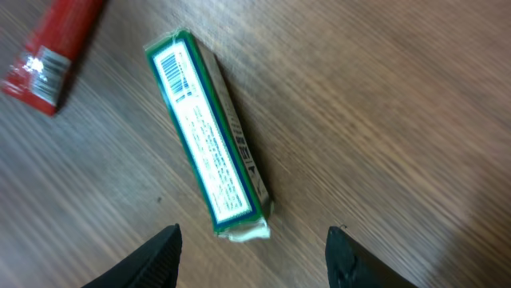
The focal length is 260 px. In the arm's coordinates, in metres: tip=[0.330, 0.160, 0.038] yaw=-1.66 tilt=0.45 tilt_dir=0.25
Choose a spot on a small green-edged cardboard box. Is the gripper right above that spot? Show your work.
Small green-edged cardboard box: pixel (184, 65)
Spot straight below the gripper: (260, 222)
Gap right in the picture ≈ -0.035 m
Gap up in the picture ≈ 0.070 m
Picture right, in the arm's axes = (cos(yaw), sin(yaw)) = (cos(-1.66), sin(-1.66)) = (-0.089, -0.996)
Picture up, in the arm's axes = (-sin(yaw), cos(yaw)) = (0.996, -0.089)
Move = gap right × picture right + gap up × picture up = -0.035 × (-0.089, -0.996) + 0.070 × (0.996, -0.089) = (0.073, 0.029) m
Goal = tip + move = (0.330, 0.160) + (0.073, 0.029) = (0.403, 0.189) m
Length of the move = √(0.073² + 0.029²) = 0.079 m
Lined up (within 0.02 m)? 0.079 ≥ 0.02, so no
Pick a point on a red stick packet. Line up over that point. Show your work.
Red stick packet: pixel (33, 83)
Spot straight below the gripper: (260, 222)
Gap right in the picture ≈ -0.152 m
Gap up in the picture ≈ 0.073 m
Picture right, in the arm's axes = (cos(yaw), sin(yaw)) = (cos(-1.66), sin(-1.66)) = (-0.089, -0.996)
Picture up, in the arm's axes = (-sin(yaw), cos(yaw)) = (0.996, -0.089)
Move = gap right × picture right + gap up × picture up = -0.152 × (-0.089, -0.996) + 0.073 × (0.996, -0.089) = (0.086, 0.145) m
Goal = tip + move = (0.330, 0.160) + (0.086, 0.145) = (0.416, 0.305) m
Length of the move = √(0.086² + 0.145²) = 0.169 m
Lined up before the move (within 0.02 m)? 0.169 ≥ 0.02, so no
